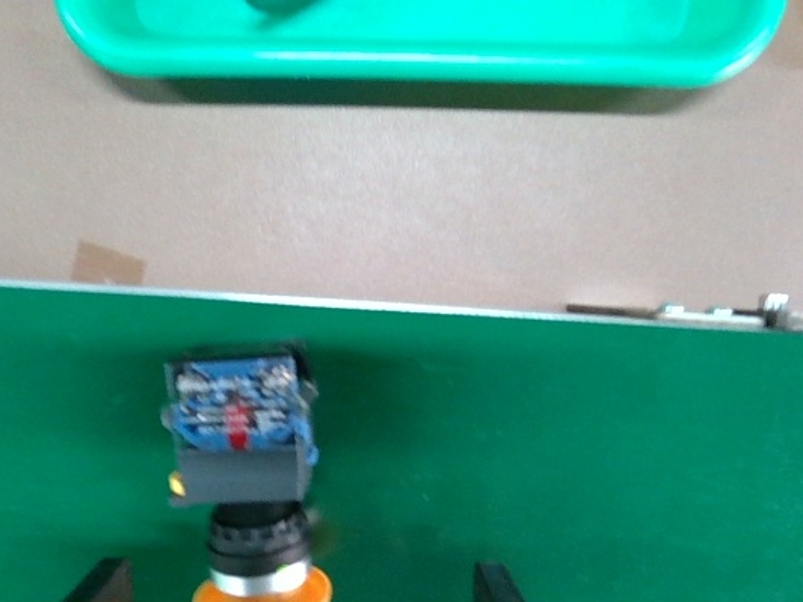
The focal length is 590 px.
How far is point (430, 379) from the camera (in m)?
0.173
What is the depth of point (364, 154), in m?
0.231
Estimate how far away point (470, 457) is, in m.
0.176
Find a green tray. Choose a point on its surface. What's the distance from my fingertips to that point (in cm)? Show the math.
Where the fingertips would meet: at (307, 577), depth ≈ 16.4 cm
Green tray: at (683, 44), depth ≈ 21.3 cm
Ahead = object depth − fingertip depth = 21.3 − 16.4 = 4.9 cm
Right of the fingertips ≈ 13.5 cm
Down from the fingertips ≈ -17.8 cm
Straight-line distance = √(ahead² + right² + down²) = √(4.9² + 13.5² + (-17.8)²) = 22.9 cm
